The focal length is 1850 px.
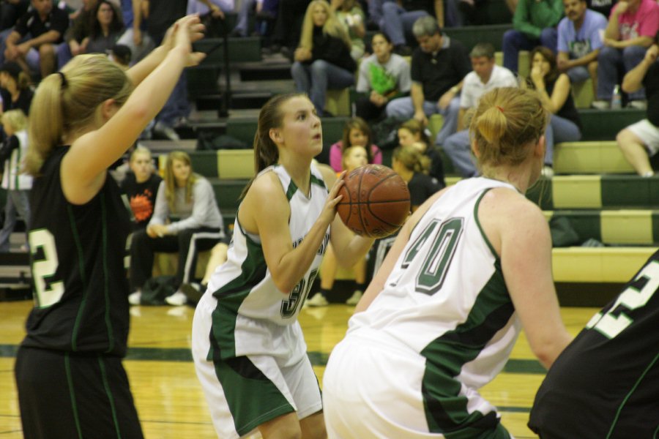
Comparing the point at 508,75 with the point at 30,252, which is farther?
the point at 508,75

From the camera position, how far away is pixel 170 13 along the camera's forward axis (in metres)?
21.6

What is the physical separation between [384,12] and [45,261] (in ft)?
54.3

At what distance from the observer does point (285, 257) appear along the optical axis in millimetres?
5754

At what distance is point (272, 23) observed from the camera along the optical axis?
82.6 feet

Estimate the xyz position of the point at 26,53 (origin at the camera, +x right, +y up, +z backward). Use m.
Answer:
(-3.97, 2.18, -24.20)

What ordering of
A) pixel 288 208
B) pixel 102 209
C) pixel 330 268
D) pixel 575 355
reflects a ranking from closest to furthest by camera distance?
pixel 575 355
pixel 102 209
pixel 288 208
pixel 330 268

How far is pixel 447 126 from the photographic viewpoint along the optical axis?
59.7ft

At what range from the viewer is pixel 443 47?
1869cm

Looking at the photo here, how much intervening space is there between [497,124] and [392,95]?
1541 cm

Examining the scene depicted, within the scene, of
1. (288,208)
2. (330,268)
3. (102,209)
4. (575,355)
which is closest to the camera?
(575,355)

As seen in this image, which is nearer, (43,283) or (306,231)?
(43,283)

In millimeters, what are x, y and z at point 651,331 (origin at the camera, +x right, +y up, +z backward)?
(663, -231, -3801)

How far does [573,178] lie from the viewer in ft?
57.0

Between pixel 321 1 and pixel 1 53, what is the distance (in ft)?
21.2

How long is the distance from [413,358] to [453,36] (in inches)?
683

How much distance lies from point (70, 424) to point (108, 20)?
18113 mm

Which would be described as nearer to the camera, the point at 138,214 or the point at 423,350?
the point at 423,350

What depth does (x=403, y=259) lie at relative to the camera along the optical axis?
14.2ft

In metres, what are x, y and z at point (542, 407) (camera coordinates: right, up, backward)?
(0.47, -0.41, -4.02)

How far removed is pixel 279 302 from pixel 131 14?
17.3 metres

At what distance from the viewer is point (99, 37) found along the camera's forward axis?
22.5m

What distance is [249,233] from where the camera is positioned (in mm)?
6160
